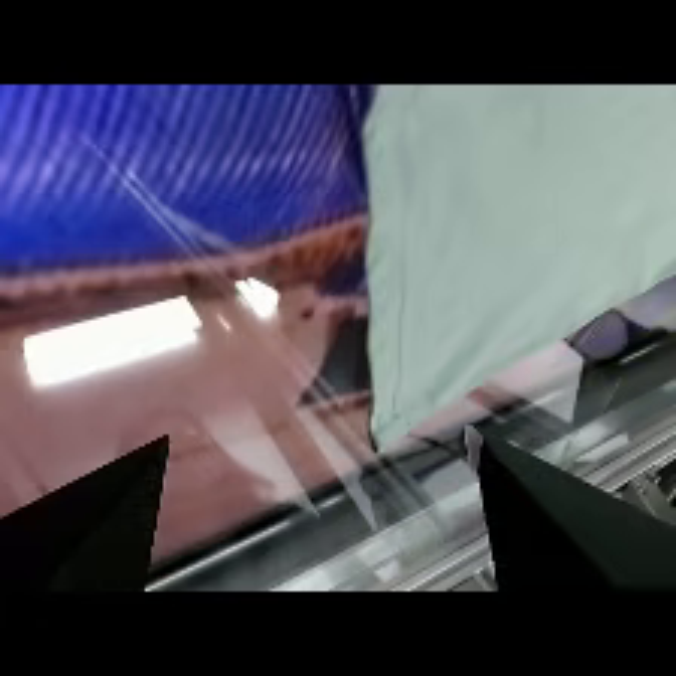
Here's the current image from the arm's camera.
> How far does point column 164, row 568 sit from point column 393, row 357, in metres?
0.145
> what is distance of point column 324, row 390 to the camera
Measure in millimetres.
328
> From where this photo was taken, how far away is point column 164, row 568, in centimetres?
33.7
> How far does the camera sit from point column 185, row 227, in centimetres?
22.9
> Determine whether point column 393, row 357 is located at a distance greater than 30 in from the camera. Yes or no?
no
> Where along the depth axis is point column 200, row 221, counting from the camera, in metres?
0.232
